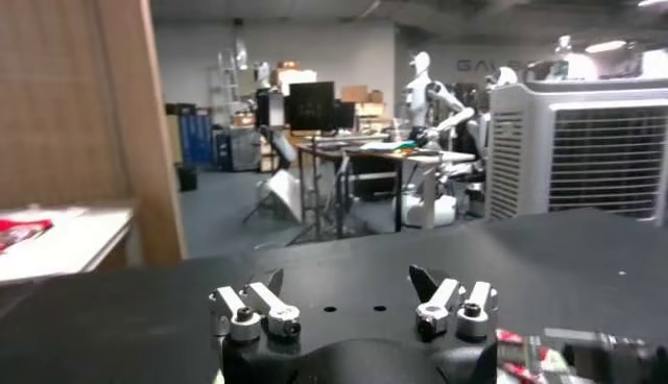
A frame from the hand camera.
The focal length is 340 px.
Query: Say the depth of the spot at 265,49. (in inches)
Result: The camera is 283.3 in from the spot at 265,49.
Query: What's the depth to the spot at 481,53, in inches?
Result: It's roughly 264.7 in from the lens.
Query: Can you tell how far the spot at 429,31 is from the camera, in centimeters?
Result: 675.7 cm, roughly.
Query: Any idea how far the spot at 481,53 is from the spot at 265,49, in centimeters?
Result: Around 438.7 cm.
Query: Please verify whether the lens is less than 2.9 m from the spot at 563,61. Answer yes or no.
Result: Yes.
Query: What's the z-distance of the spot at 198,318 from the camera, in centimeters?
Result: It's roughly 44.0 cm from the lens.
